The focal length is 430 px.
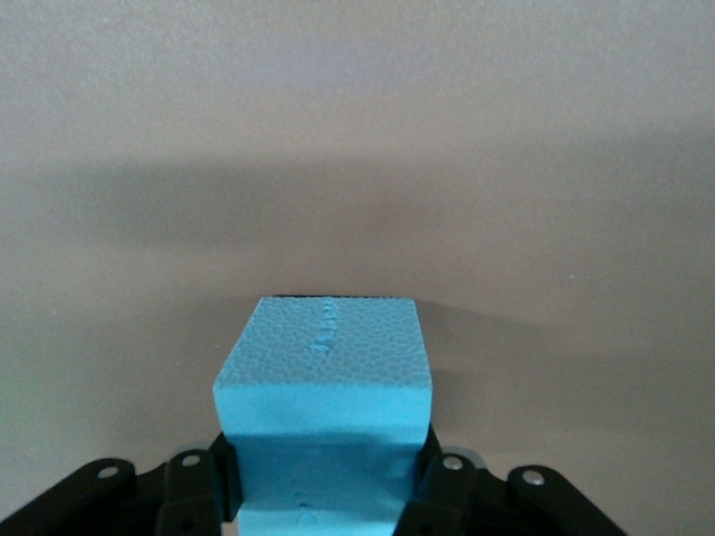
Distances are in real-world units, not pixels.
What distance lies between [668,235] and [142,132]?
18.1cm

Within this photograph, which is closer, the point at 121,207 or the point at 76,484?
the point at 76,484

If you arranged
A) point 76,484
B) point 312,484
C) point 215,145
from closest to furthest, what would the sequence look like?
point 76,484 → point 312,484 → point 215,145

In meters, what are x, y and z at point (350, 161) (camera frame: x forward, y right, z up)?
(0.145, -0.004, 0.037)

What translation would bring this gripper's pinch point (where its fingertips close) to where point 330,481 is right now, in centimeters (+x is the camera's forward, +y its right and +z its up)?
(-3.9, 0.1, 0.1)

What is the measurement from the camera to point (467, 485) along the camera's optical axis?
0.345ft

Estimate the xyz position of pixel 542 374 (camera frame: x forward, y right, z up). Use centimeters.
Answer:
(16.9, 7.1, -4.0)

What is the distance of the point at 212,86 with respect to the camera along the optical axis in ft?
0.460

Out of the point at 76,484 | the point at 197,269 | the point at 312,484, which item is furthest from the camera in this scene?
the point at 197,269

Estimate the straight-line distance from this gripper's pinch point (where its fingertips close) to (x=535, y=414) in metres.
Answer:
0.083

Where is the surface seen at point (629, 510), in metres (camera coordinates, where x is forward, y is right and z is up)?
(0.193, 0.121, -0.107)

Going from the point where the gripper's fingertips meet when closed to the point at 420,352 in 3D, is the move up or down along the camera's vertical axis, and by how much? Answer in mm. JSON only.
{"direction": "up", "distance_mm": 39}

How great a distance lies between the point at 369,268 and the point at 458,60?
74 mm

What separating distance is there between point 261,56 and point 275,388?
101 mm

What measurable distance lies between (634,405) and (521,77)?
133 mm

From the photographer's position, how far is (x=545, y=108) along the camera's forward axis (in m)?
0.131

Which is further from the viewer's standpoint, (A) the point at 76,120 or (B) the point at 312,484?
(A) the point at 76,120

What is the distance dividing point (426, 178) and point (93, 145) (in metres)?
0.119

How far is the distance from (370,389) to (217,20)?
0.391 feet

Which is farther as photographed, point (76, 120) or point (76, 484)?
point (76, 120)

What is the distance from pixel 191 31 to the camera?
13.4 cm

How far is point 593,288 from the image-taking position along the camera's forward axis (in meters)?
0.153

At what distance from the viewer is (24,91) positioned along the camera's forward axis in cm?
14.8

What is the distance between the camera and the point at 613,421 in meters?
0.174

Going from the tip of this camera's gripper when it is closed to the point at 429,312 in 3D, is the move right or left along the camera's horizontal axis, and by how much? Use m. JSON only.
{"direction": "right", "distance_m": 0.036}

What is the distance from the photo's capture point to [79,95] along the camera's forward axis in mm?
146

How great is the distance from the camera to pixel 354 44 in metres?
0.130
